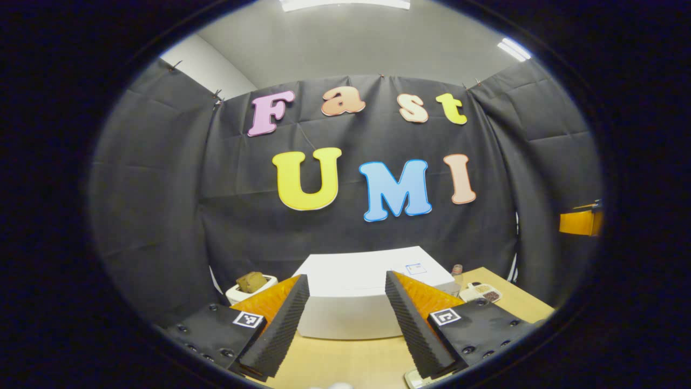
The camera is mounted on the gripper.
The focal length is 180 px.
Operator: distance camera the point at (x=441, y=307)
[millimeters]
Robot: 72 mm
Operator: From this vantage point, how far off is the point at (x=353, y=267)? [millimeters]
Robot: 493 mm
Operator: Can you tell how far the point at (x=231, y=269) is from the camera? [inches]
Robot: 28.2 in
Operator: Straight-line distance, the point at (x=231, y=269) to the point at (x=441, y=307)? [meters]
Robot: 1.005 m
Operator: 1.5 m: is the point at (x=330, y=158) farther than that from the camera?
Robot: no
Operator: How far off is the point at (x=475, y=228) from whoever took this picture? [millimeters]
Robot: 762 mm
